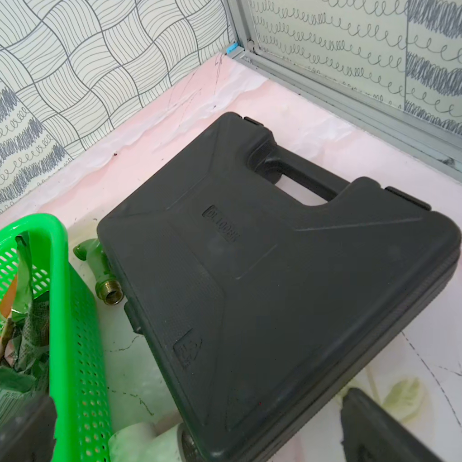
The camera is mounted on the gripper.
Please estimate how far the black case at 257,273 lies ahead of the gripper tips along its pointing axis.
105 mm along the approach axis.
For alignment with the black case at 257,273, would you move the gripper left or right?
The answer is right.
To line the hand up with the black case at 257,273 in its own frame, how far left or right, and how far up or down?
Move the gripper 40 mm to the right and 23 mm down.
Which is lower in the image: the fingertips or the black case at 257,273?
In the image, the fingertips appear lower than the black case at 257,273.
